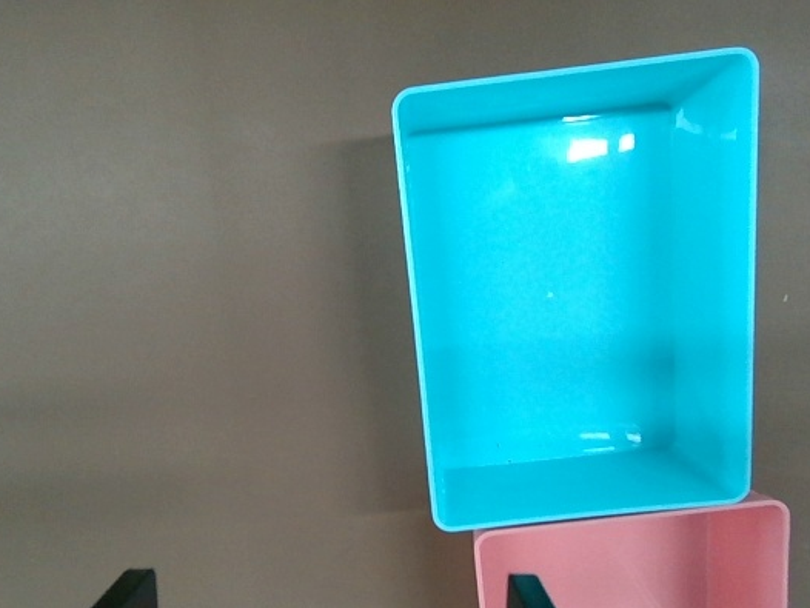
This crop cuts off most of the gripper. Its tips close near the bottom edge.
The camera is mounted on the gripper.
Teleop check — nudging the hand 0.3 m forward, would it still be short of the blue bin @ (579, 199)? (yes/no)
Yes

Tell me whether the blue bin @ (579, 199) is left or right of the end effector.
It's right for the blue bin @ (579, 199).

